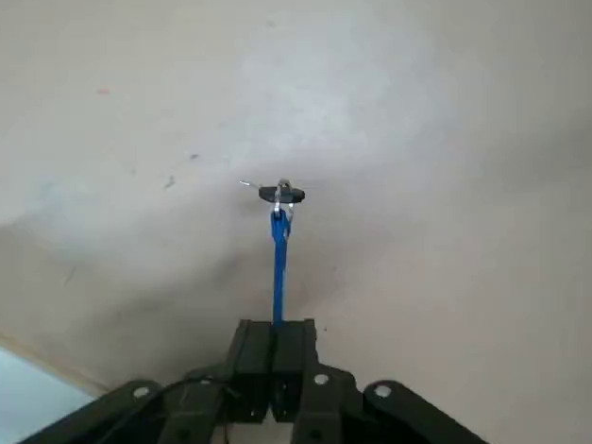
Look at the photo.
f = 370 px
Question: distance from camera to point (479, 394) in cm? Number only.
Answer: 39.8

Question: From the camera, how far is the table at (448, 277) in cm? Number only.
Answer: 37.4

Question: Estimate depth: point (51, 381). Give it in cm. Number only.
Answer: 38.5

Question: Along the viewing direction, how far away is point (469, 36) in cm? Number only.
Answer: 33.3

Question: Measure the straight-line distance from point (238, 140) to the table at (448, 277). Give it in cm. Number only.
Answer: 25.3

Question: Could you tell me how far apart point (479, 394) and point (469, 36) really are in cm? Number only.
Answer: 37.1

